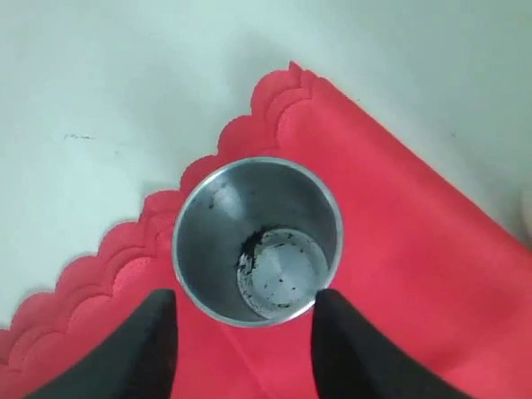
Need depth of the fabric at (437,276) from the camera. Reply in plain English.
About 23.5 cm from the camera.
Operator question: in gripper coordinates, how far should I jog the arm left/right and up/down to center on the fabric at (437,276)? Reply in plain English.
Shift 10.2 cm to the right and 4.7 cm down.
